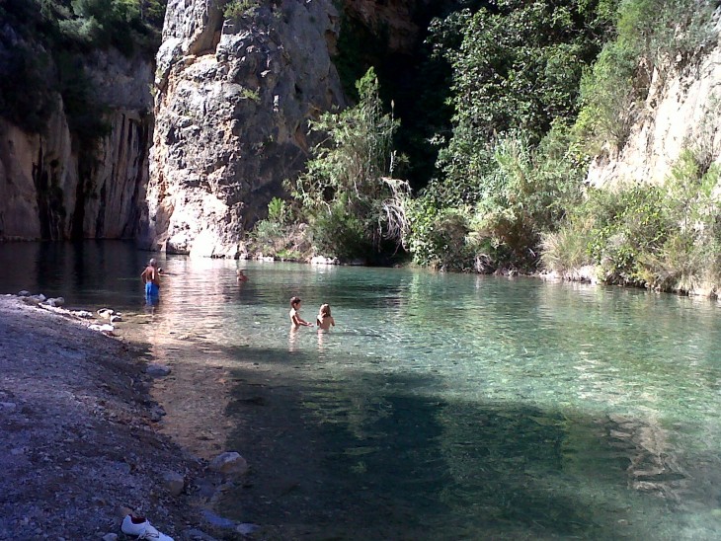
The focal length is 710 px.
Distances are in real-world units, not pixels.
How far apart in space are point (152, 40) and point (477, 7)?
3141cm

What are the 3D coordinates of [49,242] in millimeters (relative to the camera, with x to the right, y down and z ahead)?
(-19953, -1808, 45656)

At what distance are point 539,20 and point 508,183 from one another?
9512 millimetres

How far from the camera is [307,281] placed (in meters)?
22.1

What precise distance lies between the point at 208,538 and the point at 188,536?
0.13 m

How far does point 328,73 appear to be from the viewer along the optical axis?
37.2m

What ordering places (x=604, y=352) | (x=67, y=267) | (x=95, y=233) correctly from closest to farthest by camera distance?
(x=604, y=352) < (x=67, y=267) < (x=95, y=233)

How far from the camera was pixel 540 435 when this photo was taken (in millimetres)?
6684

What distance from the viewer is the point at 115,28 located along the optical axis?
54375 millimetres

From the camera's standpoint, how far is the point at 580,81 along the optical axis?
29.6 metres

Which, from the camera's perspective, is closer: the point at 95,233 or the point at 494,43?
the point at 494,43

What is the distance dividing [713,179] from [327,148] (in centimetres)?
1936

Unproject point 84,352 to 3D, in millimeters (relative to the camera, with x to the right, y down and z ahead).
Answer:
(-3532, 1055, 9094)

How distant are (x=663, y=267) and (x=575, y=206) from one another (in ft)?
16.6

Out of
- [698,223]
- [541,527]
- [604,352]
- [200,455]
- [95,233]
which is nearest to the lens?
[541,527]

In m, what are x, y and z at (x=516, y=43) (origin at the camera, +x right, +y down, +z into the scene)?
(7.11, -10.35, 32.47)

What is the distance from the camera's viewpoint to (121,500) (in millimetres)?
4473

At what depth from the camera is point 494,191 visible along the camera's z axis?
2750cm

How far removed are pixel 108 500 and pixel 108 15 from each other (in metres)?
56.0

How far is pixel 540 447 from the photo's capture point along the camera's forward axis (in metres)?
6.36

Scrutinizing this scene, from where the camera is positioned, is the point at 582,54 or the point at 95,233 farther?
the point at 95,233

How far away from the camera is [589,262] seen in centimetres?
2381
